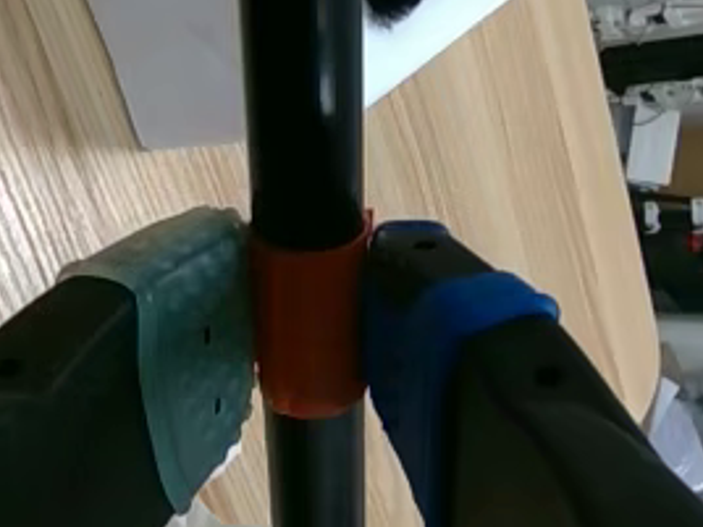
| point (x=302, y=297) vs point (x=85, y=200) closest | point (x=302, y=297) |
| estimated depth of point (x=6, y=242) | 295 mm |
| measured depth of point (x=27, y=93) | 302 mm |
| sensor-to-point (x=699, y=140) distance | 2322 mm |
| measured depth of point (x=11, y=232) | 297 mm |
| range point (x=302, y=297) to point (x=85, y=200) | 216 mm |
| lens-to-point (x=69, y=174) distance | 313 mm |
